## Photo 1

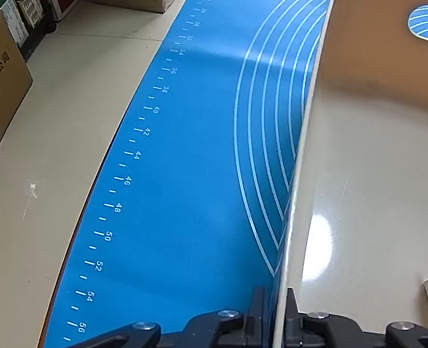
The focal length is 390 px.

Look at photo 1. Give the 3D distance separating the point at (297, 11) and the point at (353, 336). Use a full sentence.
Measured point to point, the point at (297, 11) and the point at (353, 336) are 32.2 cm apart.
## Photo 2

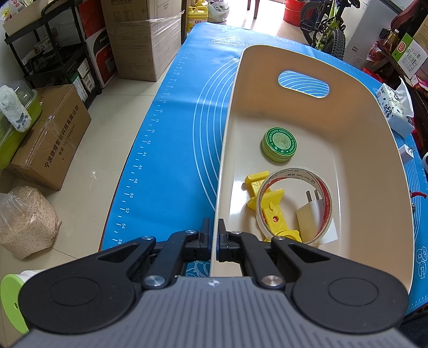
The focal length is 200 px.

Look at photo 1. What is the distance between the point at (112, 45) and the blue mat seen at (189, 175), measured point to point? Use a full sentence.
A string stretched from the point at (112, 45) to the blue mat seen at (189, 175) would measure 81.6 cm.
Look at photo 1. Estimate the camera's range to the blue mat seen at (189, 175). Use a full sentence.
The blue mat seen at (189, 175) lies at roughly 25.7 cm from the camera.
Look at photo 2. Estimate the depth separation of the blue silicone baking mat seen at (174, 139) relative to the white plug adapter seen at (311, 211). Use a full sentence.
The camera's distance to the blue silicone baking mat seen at (174, 139) is greater than its distance to the white plug adapter seen at (311, 211) by 7.0 cm.
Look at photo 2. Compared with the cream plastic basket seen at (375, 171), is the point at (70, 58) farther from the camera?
yep
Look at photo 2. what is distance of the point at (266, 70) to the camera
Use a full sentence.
The point at (266, 70) sits 23.5 cm from the camera.
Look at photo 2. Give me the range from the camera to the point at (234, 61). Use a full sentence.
The camera is separated from the point at (234, 61) by 36.5 cm.
